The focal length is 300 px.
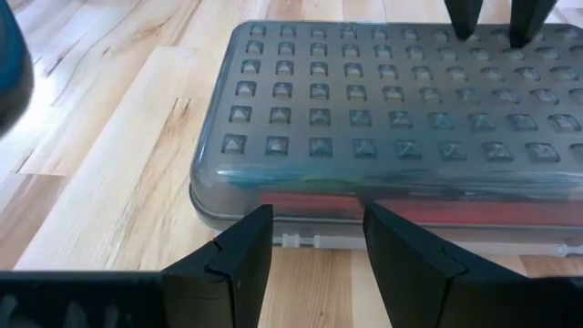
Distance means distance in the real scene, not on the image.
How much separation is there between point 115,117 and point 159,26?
13.8 cm

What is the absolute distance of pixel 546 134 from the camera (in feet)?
0.418

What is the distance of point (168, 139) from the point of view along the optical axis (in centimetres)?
20.8

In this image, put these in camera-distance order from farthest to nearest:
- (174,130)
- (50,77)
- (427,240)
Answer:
(50,77) > (174,130) > (427,240)

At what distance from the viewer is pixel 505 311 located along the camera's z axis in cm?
4.5

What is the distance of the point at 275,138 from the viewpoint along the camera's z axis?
0.127 metres

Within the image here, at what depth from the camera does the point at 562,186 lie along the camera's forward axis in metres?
0.113

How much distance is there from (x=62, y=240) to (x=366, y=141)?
0.566ft

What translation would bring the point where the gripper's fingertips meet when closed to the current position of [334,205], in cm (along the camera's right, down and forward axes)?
(0.7, -0.3, 1.0)

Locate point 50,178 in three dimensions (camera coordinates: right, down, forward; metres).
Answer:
(-0.157, 0.007, 0.189)

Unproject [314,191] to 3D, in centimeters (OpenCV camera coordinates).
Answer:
(0.8, 1.0, 11.6)

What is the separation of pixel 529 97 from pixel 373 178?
95 mm

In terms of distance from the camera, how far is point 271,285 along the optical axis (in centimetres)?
14.7

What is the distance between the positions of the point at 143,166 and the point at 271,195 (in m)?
0.119

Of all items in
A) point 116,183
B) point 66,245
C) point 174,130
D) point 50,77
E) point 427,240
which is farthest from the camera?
point 50,77

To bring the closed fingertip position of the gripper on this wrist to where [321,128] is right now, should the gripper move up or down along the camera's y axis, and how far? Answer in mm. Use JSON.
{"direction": "up", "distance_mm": 36}

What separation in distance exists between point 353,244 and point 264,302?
52 mm

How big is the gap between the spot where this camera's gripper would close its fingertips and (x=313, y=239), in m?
0.024

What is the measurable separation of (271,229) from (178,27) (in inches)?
11.38

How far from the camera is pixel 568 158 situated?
4.63 inches

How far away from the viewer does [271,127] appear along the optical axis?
131 millimetres

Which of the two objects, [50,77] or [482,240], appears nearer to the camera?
[482,240]

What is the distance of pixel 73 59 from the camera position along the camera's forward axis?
27.1 cm

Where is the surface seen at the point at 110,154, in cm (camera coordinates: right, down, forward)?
(-12.5, -0.9, 20.1)

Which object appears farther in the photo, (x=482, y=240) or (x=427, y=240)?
(x=482, y=240)

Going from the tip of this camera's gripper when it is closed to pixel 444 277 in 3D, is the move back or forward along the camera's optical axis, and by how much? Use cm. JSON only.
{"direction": "back", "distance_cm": 5.1}

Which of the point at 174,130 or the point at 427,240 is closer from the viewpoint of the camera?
the point at 427,240
